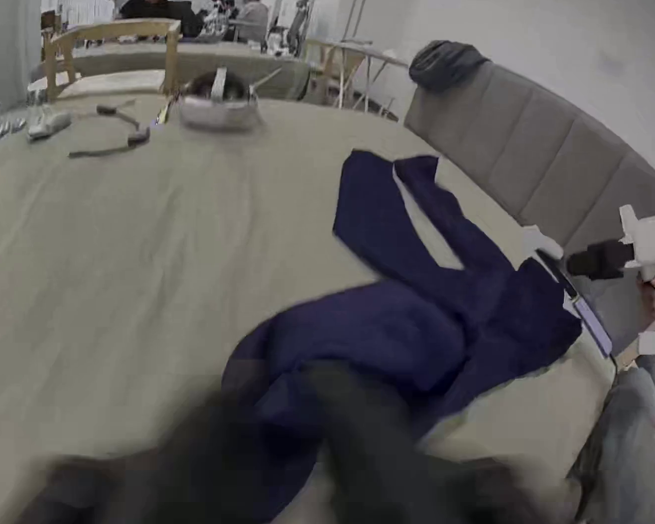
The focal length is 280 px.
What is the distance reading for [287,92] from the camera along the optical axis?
179.9cm

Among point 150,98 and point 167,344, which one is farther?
point 150,98

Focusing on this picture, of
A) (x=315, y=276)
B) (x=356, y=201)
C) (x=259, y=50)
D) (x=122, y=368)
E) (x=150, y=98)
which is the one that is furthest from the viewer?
(x=259, y=50)

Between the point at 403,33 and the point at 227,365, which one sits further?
the point at 403,33

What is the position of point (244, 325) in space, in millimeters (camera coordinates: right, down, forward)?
(-81, 64, 268)

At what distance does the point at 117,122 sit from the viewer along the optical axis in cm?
48.7

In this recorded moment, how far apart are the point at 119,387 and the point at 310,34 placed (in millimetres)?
4518

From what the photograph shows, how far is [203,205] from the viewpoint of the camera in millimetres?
369

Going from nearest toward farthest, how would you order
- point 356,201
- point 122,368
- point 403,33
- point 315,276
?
point 122,368
point 315,276
point 356,201
point 403,33

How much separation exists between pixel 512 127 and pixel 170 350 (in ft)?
3.12

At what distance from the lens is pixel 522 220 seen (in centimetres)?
70.0

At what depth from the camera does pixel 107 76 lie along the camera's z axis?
2.743 feet

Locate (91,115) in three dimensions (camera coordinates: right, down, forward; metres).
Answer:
(-0.604, -0.386, 0.493)

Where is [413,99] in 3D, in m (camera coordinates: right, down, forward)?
(0.369, -0.648, 1.002)

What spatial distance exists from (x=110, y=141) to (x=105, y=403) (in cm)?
51.7

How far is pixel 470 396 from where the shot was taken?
0.839ft

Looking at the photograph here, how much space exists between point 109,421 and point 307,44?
323.8cm

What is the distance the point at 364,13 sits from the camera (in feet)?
8.62

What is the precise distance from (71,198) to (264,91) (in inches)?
71.33

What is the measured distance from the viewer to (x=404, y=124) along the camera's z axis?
108.5cm

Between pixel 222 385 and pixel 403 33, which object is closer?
pixel 222 385

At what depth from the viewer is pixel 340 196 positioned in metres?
0.49

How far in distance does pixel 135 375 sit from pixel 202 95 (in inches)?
24.25
